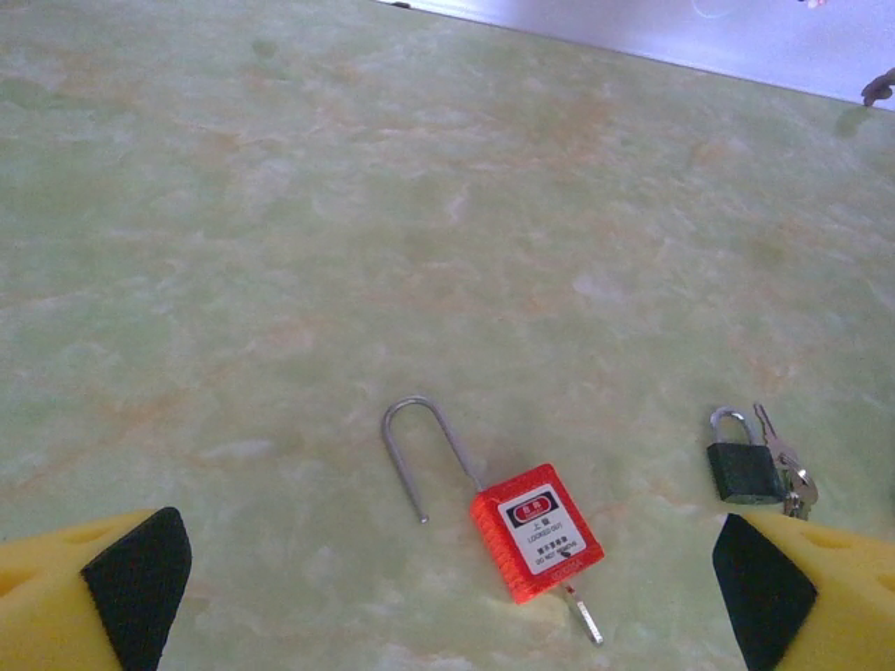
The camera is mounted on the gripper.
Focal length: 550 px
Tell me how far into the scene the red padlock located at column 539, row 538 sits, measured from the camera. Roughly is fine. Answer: It's roughly 9 inches from the lens.
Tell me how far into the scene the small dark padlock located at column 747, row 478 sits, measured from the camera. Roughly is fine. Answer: It's roughly 11 inches from the lens.
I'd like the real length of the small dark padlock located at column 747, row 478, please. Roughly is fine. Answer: About 2 inches.
